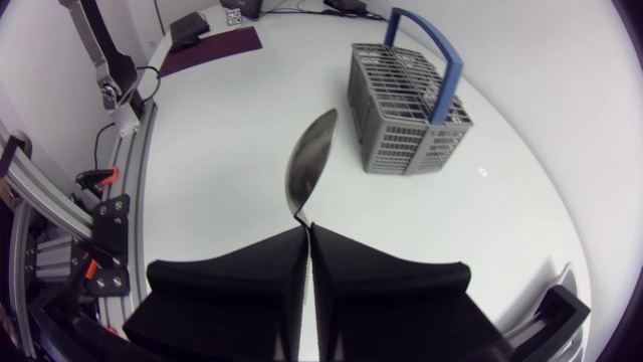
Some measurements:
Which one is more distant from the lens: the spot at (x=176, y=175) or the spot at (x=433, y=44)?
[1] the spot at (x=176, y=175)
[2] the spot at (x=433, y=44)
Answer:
[2]
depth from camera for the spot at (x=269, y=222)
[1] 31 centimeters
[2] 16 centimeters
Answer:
[1]
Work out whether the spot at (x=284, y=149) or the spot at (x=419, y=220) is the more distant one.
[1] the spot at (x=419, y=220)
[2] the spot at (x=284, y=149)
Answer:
[2]
